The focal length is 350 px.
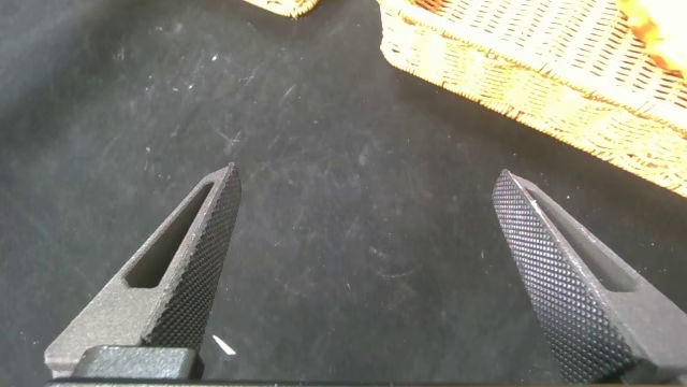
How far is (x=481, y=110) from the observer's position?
0.275m

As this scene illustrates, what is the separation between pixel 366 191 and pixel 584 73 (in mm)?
157

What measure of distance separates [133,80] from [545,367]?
43.8 cm

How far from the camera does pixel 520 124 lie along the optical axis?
0.870 ft

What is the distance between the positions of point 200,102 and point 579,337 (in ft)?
1.115

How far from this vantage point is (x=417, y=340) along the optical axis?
0.238 m

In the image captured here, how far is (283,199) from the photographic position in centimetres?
28.8

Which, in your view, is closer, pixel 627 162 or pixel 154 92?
pixel 627 162

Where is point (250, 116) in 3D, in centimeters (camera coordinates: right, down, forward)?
(-8.2, -7.3, 31.7)

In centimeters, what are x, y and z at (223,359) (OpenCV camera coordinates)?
(-8.8, 12.2, 26.2)

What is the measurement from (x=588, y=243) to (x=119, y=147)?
14.96 inches

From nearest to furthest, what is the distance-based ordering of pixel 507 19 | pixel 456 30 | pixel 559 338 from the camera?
pixel 559 338 → pixel 456 30 → pixel 507 19

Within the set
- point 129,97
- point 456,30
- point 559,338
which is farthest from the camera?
point 129,97

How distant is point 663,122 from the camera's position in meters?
0.186

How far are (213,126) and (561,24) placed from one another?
30.6 centimetres

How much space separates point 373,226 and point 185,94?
228 millimetres

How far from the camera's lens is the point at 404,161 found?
10.86 inches

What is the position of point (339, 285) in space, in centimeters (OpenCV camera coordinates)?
(-0.1, 6.5, 25.9)

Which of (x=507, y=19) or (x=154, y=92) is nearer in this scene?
(x=507, y=19)

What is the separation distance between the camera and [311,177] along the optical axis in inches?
11.34

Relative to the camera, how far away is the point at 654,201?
0.764ft

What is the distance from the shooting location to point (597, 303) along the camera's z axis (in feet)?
0.249
